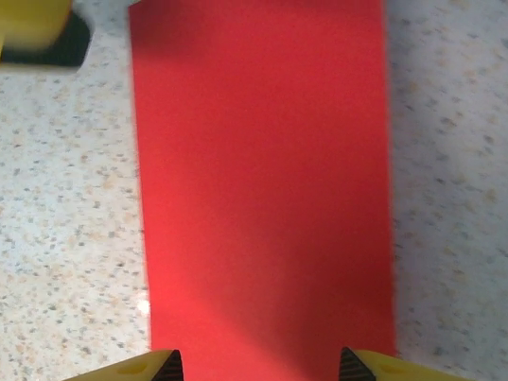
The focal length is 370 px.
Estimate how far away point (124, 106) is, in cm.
17.8
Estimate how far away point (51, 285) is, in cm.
19.1
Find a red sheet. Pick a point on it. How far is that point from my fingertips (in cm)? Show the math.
Where the fingertips would meet: pixel (261, 368), depth ≈ 9.3 cm
Red sheet: pixel (261, 94), depth ≈ 13.6 cm
Ahead = object depth - fingertip depth = 13.6 - 9.3 = 4.3 cm
Right of the fingertips ≈ 0.1 cm
Down from the fingertips ≈ -8.5 cm
Total distance = √(ahead² + right² + down²) = √(4.3² + 0.1² + (-8.5)²) = 9.5 cm
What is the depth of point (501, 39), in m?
0.13
